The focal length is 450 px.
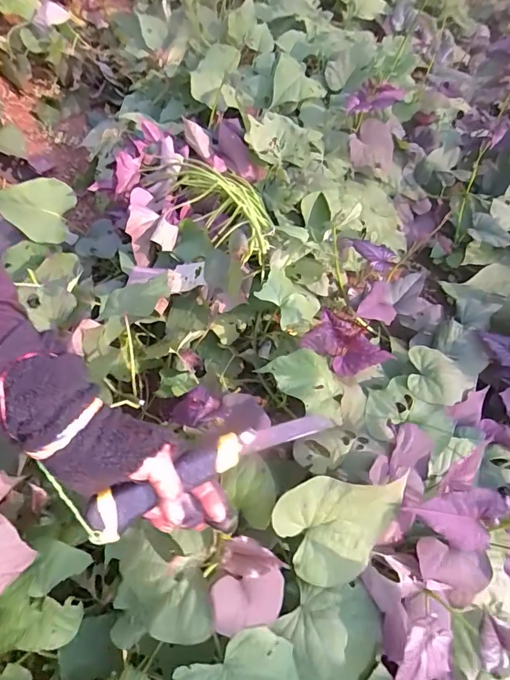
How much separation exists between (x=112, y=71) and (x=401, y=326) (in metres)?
1.12

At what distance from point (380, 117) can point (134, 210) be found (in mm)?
491

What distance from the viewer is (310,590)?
18.66 inches

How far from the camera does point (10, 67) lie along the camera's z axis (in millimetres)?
1221

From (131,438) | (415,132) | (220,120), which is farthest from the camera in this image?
(415,132)

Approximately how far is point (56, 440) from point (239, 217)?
0.51 metres

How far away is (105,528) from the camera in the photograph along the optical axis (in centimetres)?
36.0

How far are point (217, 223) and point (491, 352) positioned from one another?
1.712 feet

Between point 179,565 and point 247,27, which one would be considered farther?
point 247,27

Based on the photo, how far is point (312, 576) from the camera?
17.91 inches

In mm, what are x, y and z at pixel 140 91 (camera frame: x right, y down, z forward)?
(-262, -567, 1021)

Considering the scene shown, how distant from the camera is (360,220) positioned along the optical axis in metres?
0.86

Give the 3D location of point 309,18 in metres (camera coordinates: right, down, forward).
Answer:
(0.134, -0.788, 1.098)

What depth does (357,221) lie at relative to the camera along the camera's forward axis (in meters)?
0.85

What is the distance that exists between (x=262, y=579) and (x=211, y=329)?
402 mm

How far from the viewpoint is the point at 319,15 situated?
1095mm

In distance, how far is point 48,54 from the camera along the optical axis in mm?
1210

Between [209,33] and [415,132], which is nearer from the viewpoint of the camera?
[415,132]

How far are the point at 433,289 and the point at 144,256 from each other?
619 millimetres

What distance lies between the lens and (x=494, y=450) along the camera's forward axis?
67.2cm

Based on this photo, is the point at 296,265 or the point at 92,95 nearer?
the point at 296,265

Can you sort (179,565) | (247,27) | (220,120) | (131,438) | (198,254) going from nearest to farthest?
(131,438), (179,565), (198,254), (220,120), (247,27)

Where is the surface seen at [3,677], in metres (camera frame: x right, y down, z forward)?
(-0.244, 0.327, 0.433)
